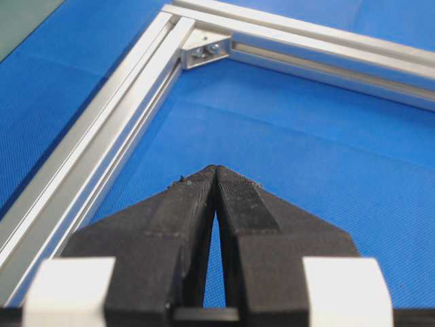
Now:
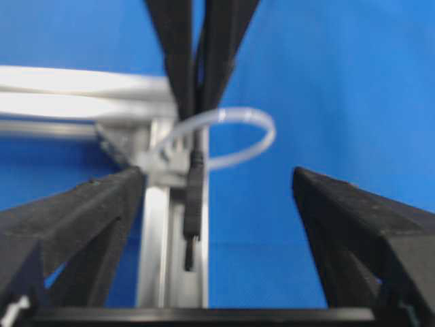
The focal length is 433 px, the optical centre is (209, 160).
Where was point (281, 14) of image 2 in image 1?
out of view
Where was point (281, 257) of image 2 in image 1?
out of view
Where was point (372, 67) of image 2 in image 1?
out of view
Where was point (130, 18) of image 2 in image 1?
out of view
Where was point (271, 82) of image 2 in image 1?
out of view
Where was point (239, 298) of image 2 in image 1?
out of view
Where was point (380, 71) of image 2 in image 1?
out of view
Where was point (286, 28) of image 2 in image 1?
out of view
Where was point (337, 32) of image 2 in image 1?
out of view
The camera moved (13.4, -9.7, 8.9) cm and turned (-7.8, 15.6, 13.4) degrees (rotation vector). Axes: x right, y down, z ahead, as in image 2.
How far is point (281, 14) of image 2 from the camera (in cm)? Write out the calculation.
Match in image 1: out of view, so can't triangulate
Estimated depth ≈ 32.4 cm
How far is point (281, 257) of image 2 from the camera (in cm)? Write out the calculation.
Match in image 1: out of view, so can't triangulate
Estimated depth ≈ 22.2 cm
